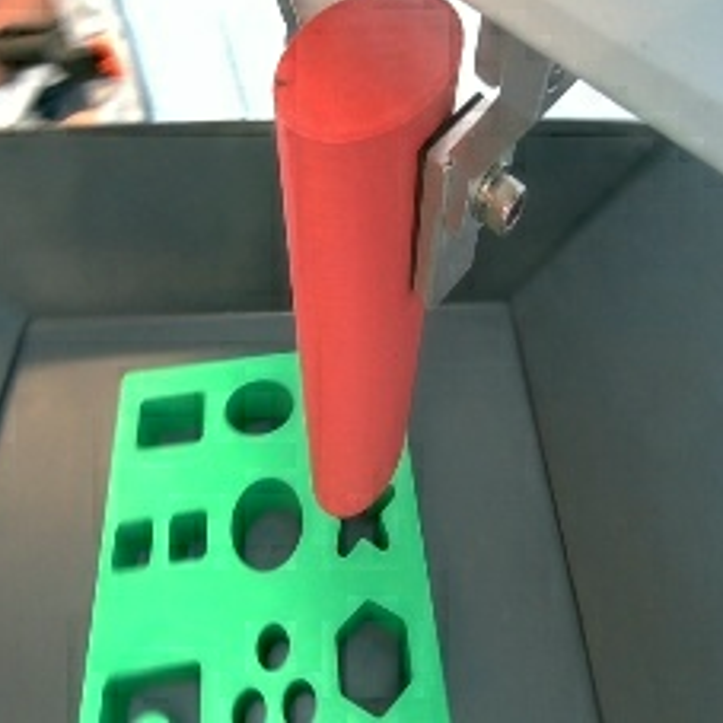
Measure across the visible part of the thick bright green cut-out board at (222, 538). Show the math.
True size ≈ 23.0 cm
Edge pixels: (103, 538), (422, 538)
Size in pixels = 422 - 103 = 319 px
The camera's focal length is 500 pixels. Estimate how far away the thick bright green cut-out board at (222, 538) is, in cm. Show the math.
Depth = focal length × true size / size in pixels = 500 × 23.0 / 319 = 36.1 cm
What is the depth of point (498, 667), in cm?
37.2
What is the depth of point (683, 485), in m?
0.355
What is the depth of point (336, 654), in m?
0.327
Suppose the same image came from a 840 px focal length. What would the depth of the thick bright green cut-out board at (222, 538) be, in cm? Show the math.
Depth = focal length × true size / size in pixels = 840 × 23.0 / 319 = 60.6 cm
